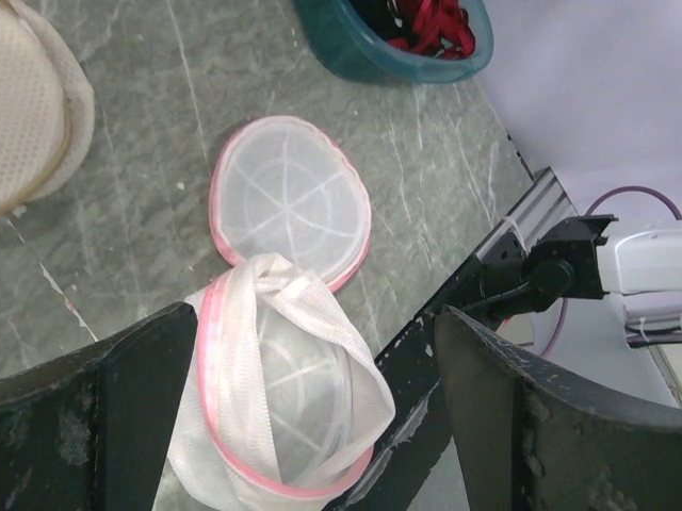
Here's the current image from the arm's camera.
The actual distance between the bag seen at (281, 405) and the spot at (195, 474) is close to 89 millimetres.
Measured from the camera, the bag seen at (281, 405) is 364 millimetres away.
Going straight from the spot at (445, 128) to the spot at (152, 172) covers 384 millimetres.
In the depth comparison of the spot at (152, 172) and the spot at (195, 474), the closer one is the spot at (195, 474).
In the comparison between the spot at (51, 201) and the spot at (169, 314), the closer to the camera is the spot at (169, 314).
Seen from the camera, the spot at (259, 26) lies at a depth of 457 millimetres.
